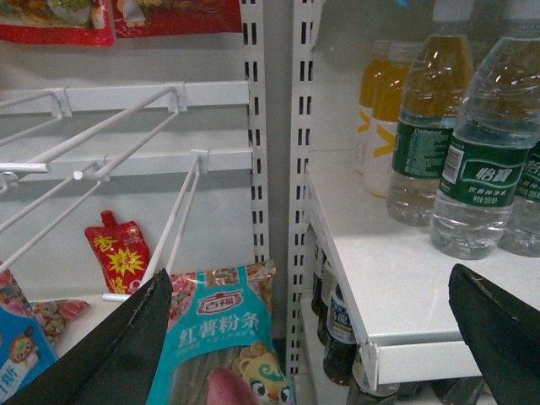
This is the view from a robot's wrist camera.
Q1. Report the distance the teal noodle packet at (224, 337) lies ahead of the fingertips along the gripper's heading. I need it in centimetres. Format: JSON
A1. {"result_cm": 25.4}

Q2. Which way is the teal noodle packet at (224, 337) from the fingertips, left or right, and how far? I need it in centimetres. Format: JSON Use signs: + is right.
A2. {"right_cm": -8.5}

